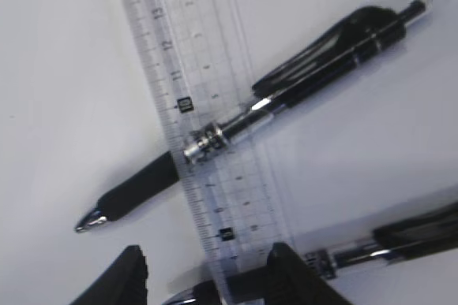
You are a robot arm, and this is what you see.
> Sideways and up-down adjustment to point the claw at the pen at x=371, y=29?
right: 2.1 inches, up: 2.5 inches
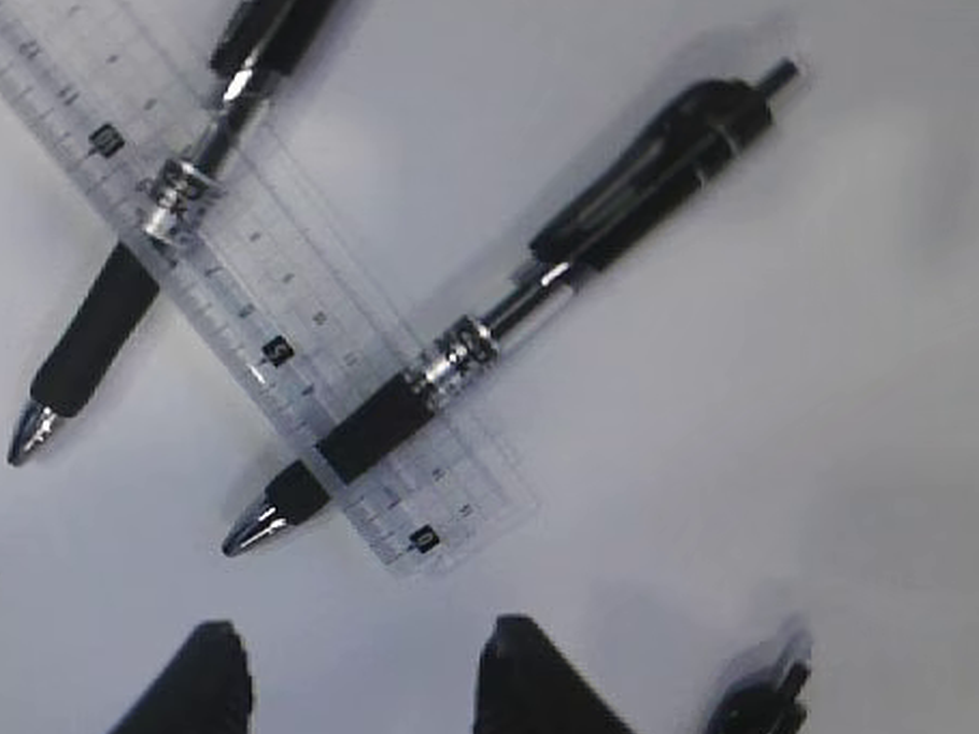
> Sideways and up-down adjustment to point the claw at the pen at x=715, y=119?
right: 2.7 inches, up: 1.7 inches
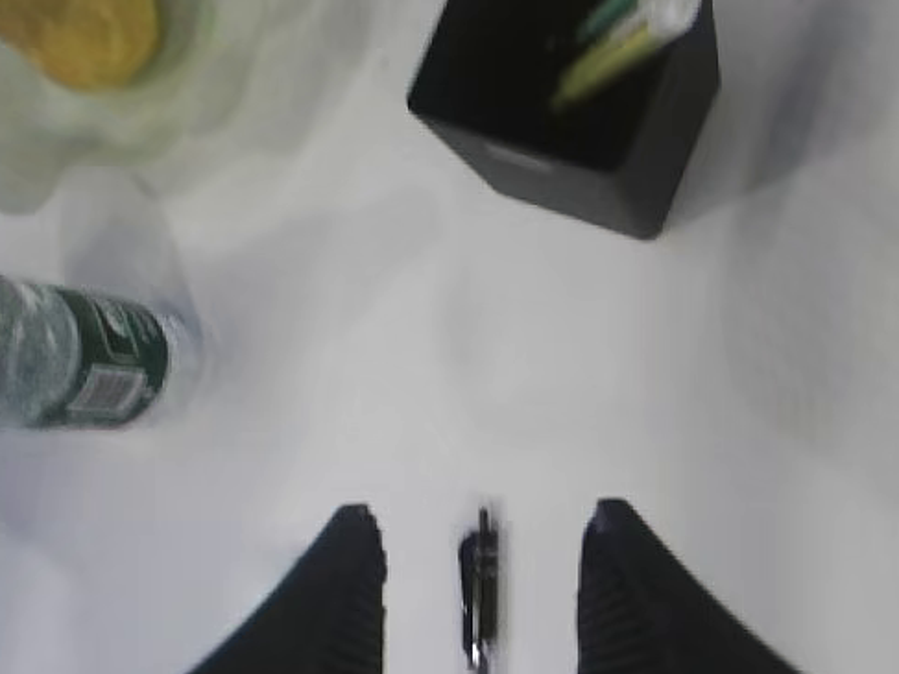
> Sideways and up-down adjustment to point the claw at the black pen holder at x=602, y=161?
right: 1.6 inches, up: 0.4 inches
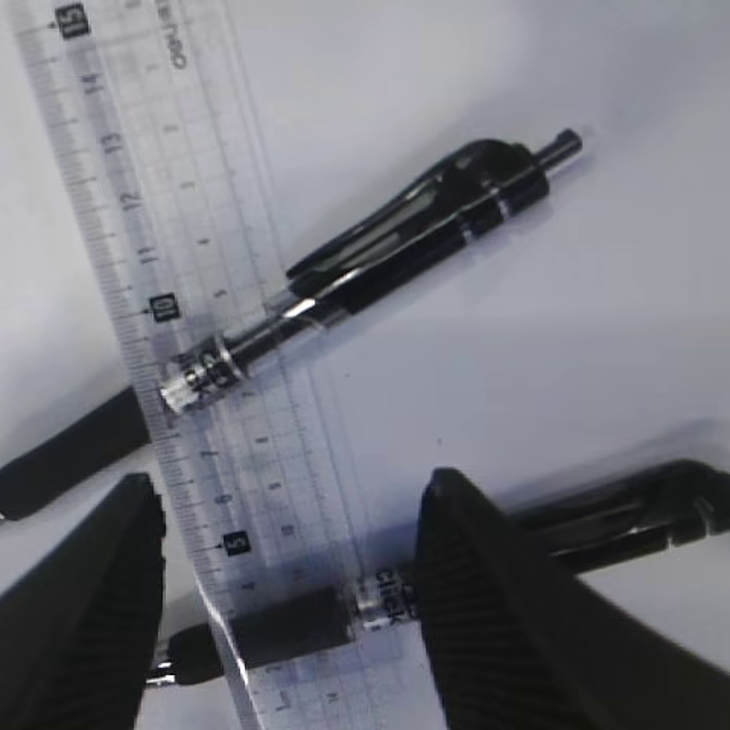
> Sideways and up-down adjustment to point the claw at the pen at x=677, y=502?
right: 3.1 inches, down: 0.8 inches
